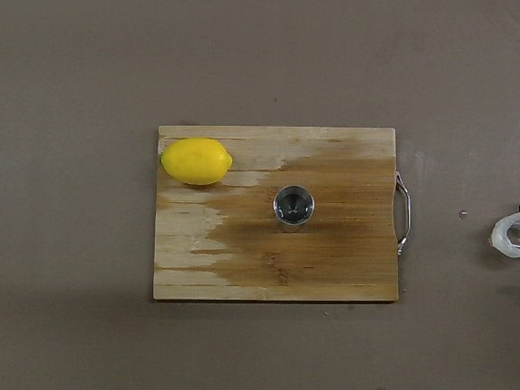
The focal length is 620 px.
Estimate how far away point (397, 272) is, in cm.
86.2
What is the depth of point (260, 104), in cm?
90.1
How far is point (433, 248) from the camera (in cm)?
88.3
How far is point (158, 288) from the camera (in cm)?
85.0
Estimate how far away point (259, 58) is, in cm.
91.9
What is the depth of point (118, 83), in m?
0.899
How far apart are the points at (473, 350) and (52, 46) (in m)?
0.740
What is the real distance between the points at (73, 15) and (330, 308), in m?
0.568
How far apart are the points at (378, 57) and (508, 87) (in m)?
0.193
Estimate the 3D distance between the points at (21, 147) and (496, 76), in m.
0.695
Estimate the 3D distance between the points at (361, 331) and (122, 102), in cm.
46.8
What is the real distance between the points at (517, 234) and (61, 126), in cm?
66.0
